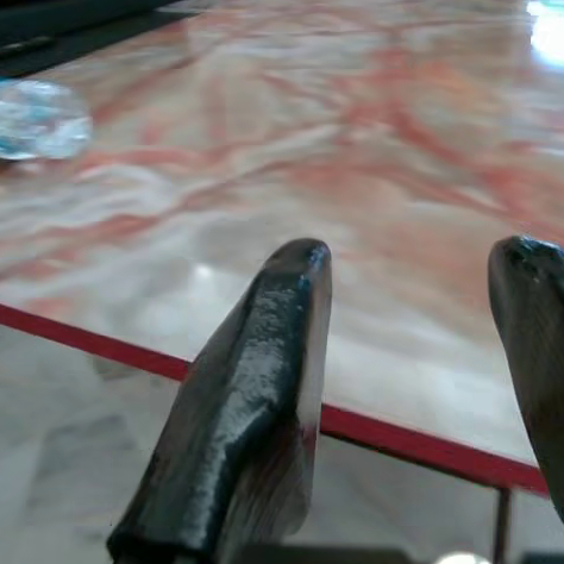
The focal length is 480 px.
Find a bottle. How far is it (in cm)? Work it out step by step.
Pixel: (14, 116)
Opposite edges: (26, 80), (26, 158)
Apparent span = 158 - 80 = 78 px
Real span ≈ 5.4 cm
Distance from the camera = focal length · real span / apparent span = 480 · 5.4 / 78 = 33.2 cm
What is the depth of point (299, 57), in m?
0.544
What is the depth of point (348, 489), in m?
0.883
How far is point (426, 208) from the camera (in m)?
0.294
